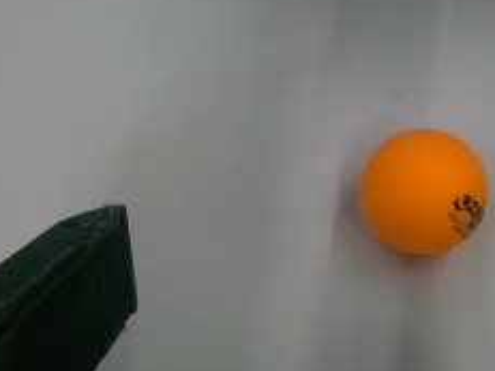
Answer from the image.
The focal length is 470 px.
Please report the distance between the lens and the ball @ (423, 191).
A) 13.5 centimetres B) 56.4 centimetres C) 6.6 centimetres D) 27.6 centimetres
A
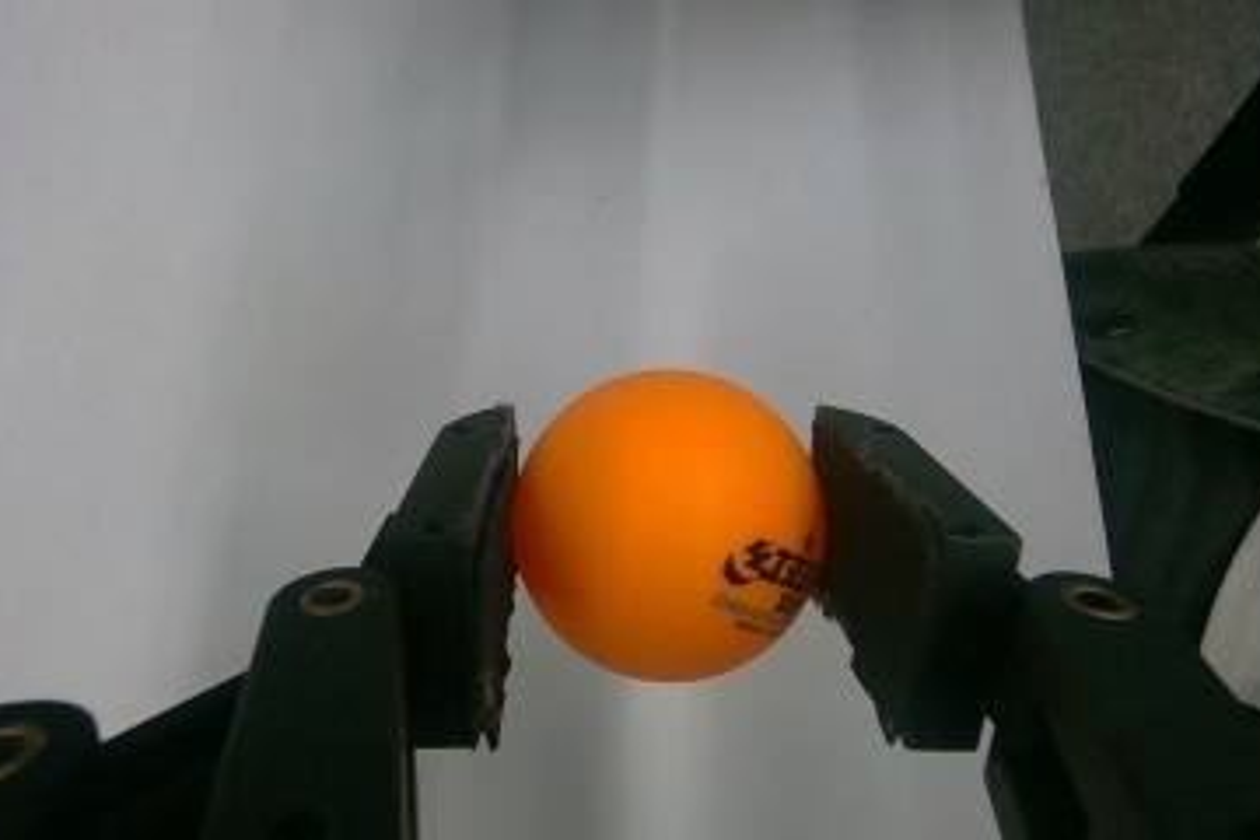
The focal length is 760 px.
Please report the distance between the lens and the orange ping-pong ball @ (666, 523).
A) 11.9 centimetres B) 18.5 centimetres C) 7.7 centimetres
C
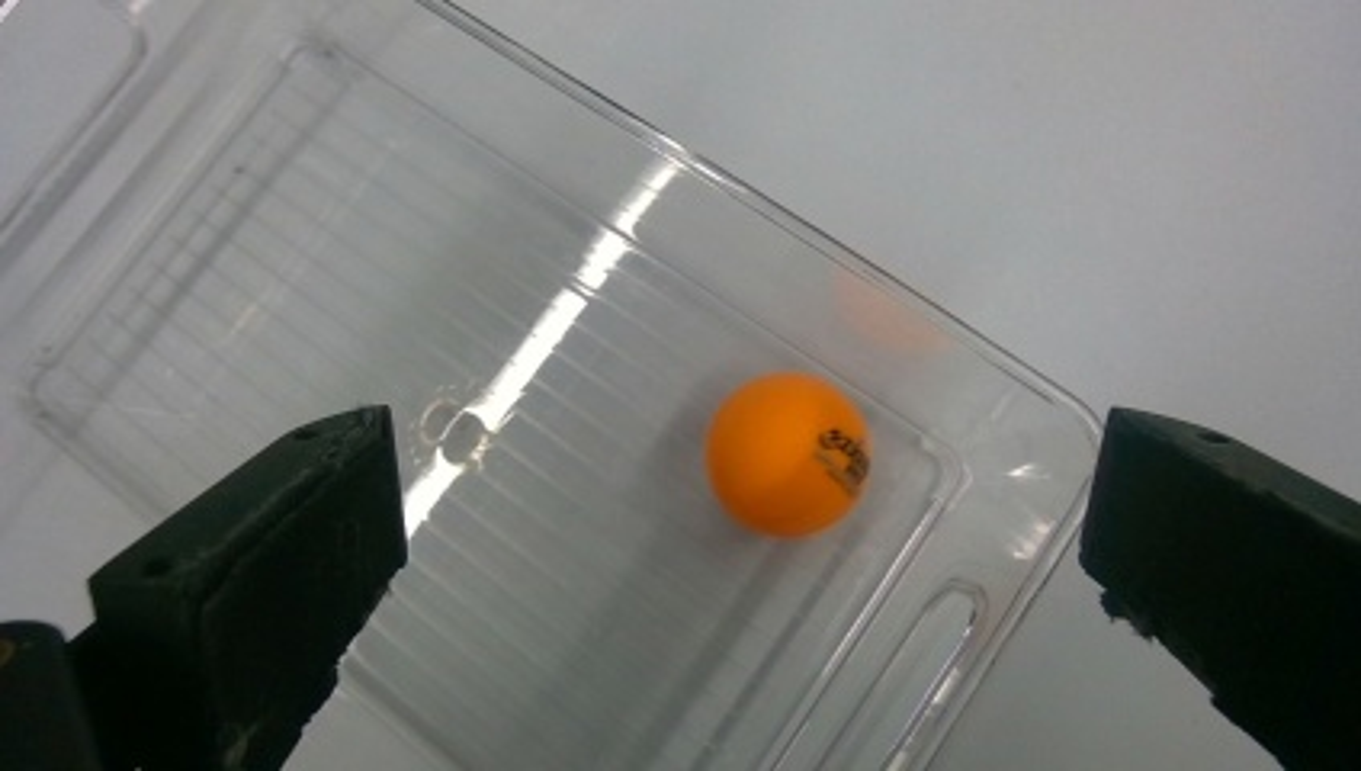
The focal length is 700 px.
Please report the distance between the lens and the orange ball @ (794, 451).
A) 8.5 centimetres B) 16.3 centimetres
B
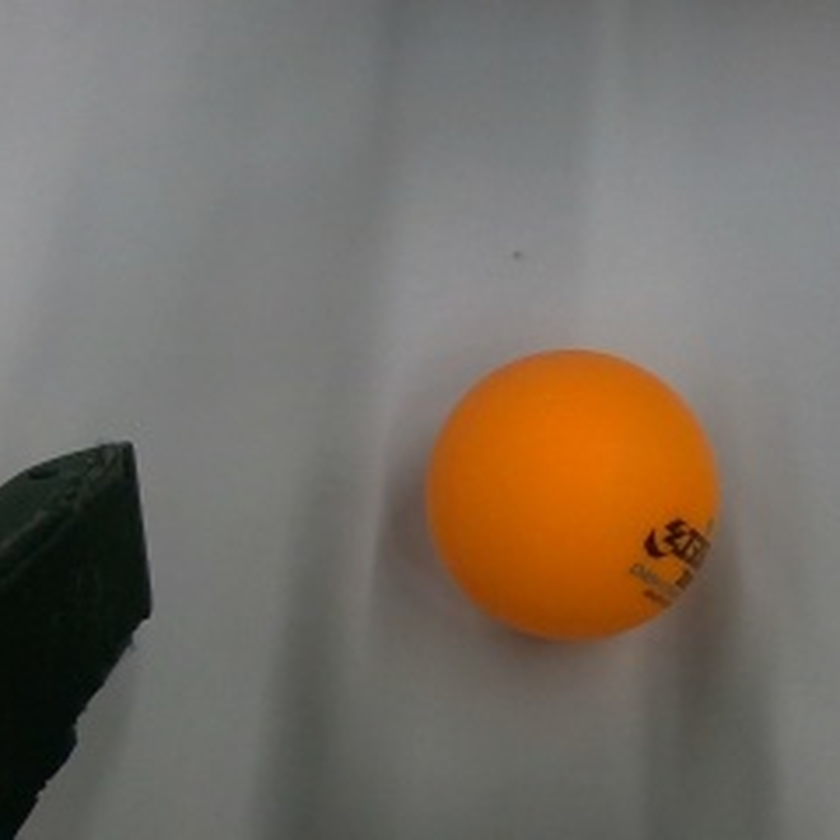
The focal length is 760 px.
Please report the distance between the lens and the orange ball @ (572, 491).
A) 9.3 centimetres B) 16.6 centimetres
A
